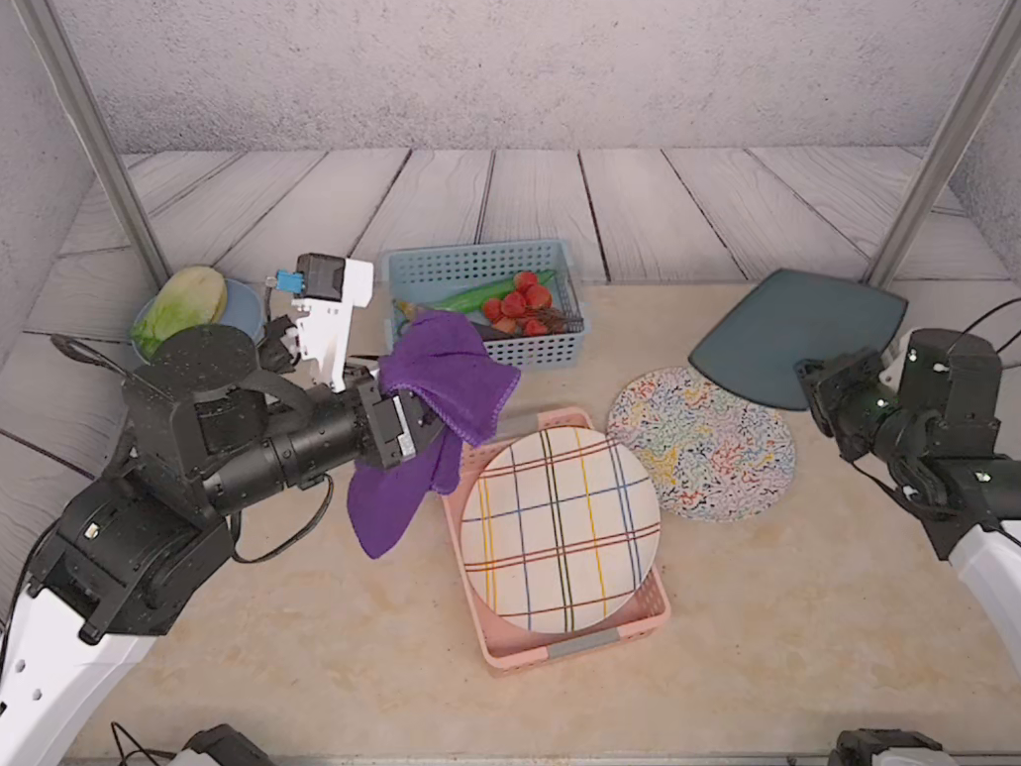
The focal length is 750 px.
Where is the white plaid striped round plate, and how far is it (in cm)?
(561, 530), 90.5 cm
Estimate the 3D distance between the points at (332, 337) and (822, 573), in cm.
72.8
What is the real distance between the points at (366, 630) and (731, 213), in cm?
80.6
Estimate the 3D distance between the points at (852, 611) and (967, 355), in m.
0.458
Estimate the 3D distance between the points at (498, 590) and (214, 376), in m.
0.587
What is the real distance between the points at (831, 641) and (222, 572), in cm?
73.2
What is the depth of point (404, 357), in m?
0.492
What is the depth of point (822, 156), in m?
1.091
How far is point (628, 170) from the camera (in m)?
1.104
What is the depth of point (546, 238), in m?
1.201
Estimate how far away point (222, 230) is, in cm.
119.2
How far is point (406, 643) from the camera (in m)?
0.867
